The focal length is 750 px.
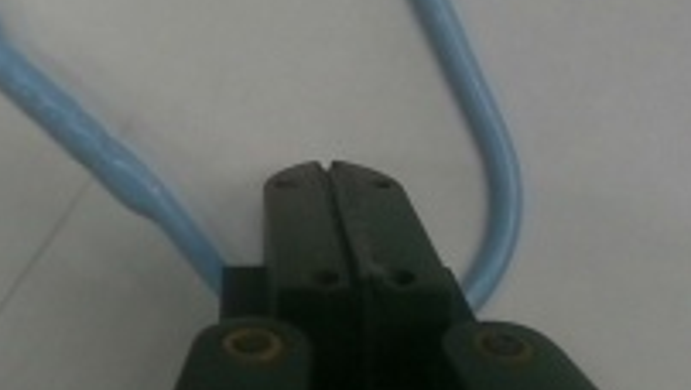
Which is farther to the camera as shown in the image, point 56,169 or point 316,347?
point 56,169

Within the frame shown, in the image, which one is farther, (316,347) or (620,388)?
(620,388)

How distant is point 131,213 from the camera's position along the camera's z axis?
10.9 centimetres

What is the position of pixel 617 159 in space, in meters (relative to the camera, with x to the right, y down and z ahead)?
(0.040, -0.005, 0.116)

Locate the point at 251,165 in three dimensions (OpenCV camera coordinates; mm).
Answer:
(-14, -4, 111)

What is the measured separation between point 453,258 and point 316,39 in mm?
39

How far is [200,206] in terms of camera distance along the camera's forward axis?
4.33 inches

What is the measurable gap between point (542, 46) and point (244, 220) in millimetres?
52

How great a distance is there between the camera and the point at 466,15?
115 mm

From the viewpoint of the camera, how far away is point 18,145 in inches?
4.25

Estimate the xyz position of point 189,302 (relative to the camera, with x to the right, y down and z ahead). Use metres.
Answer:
(-0.023, 0.016, 0.109)

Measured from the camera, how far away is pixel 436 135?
0.373 feet

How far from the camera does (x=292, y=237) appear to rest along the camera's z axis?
0.081 meters

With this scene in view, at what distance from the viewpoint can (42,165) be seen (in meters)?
0.108

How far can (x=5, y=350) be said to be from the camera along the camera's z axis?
0.106 m

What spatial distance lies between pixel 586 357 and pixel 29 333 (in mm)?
83

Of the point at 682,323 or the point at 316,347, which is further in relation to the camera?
the point at 682,323

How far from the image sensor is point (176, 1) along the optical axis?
0.111 meters

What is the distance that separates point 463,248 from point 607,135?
1.08 inches

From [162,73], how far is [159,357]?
1.68 inches
